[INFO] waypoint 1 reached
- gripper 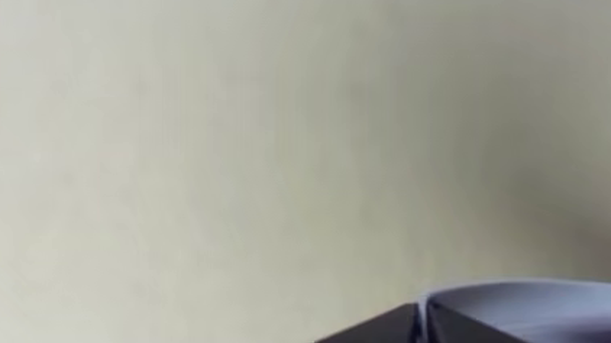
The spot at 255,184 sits 0.259 meters from the camera.
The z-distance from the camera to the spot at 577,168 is 0.274 meters.
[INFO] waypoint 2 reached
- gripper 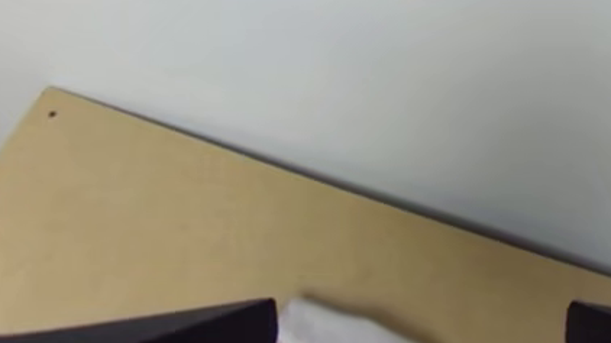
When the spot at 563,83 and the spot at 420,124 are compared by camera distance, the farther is the spot at 420,124.
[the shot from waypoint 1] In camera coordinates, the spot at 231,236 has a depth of 0.246 meters.
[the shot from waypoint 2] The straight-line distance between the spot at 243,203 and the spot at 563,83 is 0.246 meters.
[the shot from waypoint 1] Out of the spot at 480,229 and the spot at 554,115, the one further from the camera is the spot at 554,115.
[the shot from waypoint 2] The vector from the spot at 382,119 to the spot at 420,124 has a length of 0.028 meters.
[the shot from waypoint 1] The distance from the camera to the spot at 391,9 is 0.323 meters.
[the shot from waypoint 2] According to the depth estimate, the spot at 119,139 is 0.386 meters from the camera.
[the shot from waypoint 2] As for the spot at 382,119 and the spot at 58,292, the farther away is the spot at 382,119.
